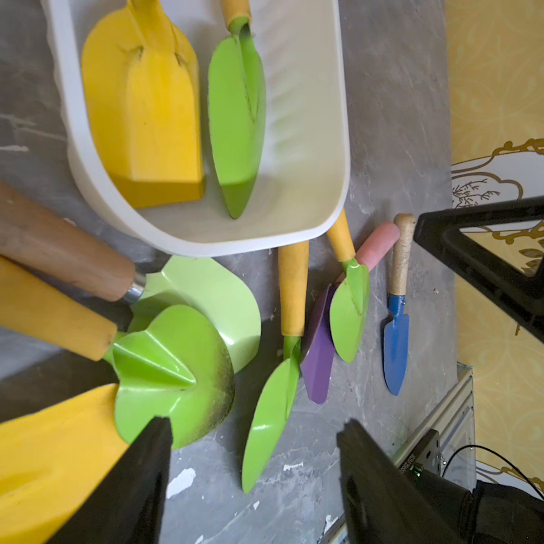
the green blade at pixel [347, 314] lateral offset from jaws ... right 9.2 cm
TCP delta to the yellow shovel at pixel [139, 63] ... left 5.1 cm, up 10.3 cm, forward 10.6 cm
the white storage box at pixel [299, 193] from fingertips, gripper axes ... right 3.7 cm, up 3.3 cm, forward 15.1 cm
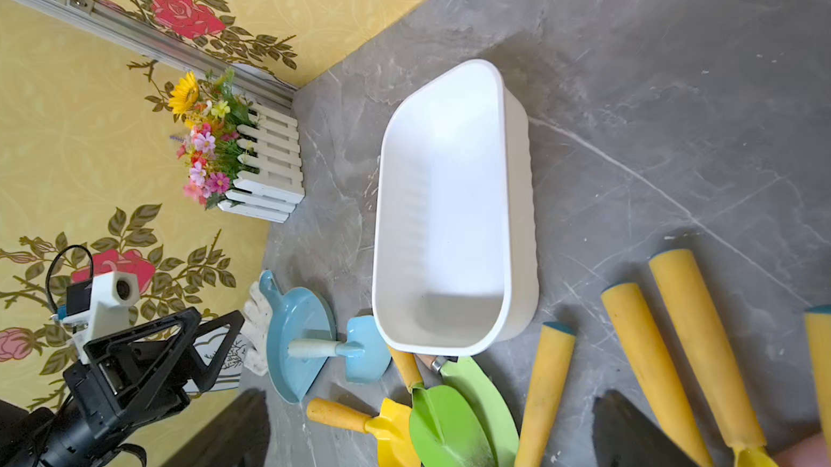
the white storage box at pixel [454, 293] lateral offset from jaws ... right 2.9 cm
